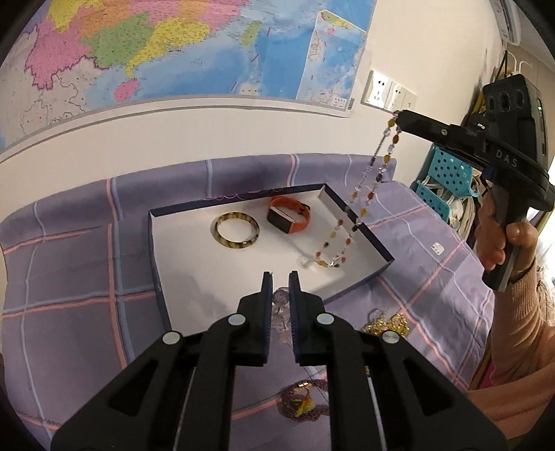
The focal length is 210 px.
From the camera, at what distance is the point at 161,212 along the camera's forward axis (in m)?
0.254

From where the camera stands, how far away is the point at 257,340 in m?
0.071

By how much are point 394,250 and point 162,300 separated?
359 millimetres

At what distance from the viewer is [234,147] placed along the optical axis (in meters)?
0.346

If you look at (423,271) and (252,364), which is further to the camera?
(423,271)

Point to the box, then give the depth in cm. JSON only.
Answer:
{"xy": [350, 287], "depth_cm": 23.5}

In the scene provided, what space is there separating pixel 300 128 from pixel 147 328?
1.332 ft

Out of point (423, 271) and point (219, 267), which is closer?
point (219, 267)

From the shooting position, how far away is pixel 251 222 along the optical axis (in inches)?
11.93

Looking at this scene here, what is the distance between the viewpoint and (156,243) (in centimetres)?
24.1

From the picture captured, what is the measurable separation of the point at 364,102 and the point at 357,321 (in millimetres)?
446

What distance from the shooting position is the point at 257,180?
387 millimetres

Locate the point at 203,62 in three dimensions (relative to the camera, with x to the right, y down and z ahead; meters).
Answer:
(-0.104, -0.224, 0.219)

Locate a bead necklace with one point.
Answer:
[363,212]

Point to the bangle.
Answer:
(236, 230)

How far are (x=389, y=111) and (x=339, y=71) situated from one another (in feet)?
0.754

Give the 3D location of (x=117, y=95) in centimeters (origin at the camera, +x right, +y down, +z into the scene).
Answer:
(-21.7, -17.4, 18.5)

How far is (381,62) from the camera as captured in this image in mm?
335

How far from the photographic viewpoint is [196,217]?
0.926ft

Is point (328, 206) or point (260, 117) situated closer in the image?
point (260, 117)
